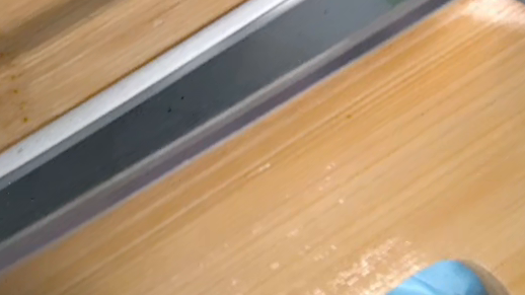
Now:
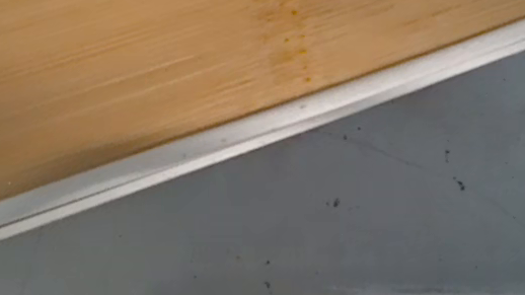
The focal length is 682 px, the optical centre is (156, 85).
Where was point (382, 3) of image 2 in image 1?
[95, 21]
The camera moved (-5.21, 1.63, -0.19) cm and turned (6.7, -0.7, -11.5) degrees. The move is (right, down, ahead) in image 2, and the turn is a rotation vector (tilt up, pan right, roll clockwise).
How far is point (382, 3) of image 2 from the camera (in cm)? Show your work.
Match in image 1: (95, 21)
Lens distortion: small, but non-square pixels can throw off triangulation
Depth by eye ≈ 13.0 cm
